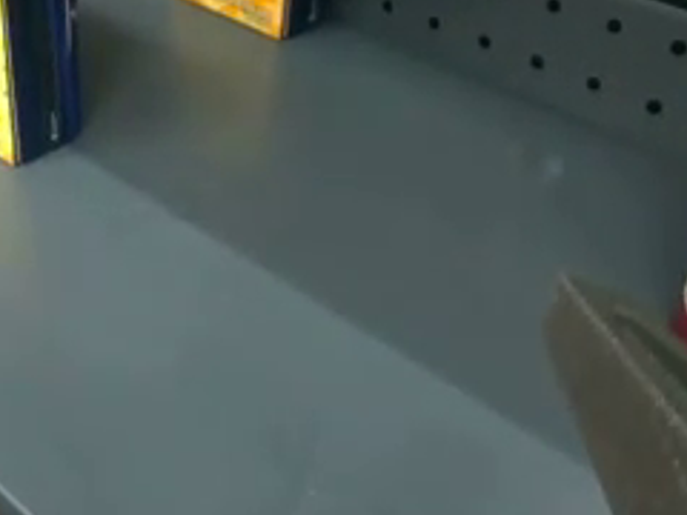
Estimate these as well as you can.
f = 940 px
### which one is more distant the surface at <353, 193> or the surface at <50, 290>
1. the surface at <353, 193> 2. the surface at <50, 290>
1

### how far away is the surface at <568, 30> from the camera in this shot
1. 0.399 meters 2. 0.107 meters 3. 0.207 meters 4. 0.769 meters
1

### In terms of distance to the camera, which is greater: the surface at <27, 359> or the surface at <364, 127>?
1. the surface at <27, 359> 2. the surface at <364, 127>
2

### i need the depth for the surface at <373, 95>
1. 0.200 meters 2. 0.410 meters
2

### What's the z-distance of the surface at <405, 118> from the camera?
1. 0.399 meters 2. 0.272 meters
1

